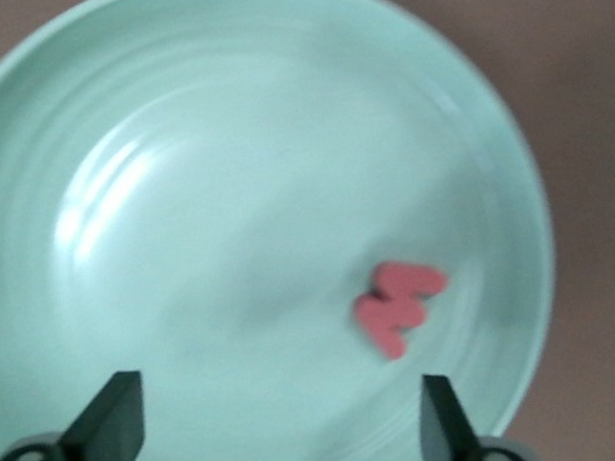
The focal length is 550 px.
the round pale mint-green plate @ <167, 194> forward separation from fingertips along the approach axis - 1 inch
finger alignment to the round pale mint-green plate @ <167, 194> - left: 2 inches, then up: 2 inches
